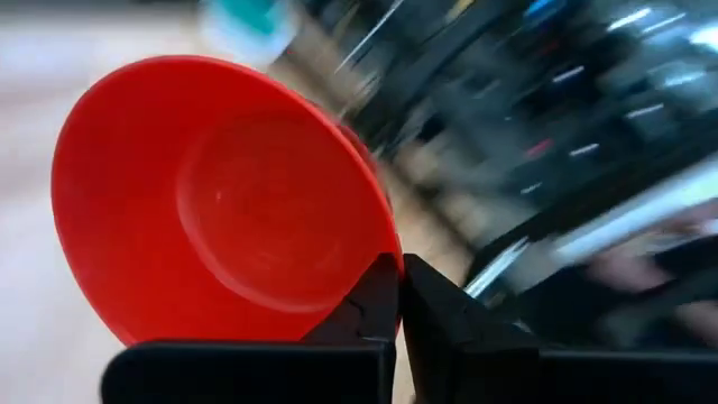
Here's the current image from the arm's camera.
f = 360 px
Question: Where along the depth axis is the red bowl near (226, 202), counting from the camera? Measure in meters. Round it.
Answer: About 0.15 meters from the camera.

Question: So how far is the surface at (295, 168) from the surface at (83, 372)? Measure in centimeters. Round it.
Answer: They're about 30 centimeters apart.

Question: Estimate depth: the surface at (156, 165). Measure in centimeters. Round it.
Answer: I'd estimate 14 centimeters.

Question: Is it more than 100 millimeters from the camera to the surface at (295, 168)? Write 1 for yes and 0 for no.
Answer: 1

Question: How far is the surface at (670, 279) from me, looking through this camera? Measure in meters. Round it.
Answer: Close to 0.67 meters.

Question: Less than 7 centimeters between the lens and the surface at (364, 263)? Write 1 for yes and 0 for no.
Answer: 0

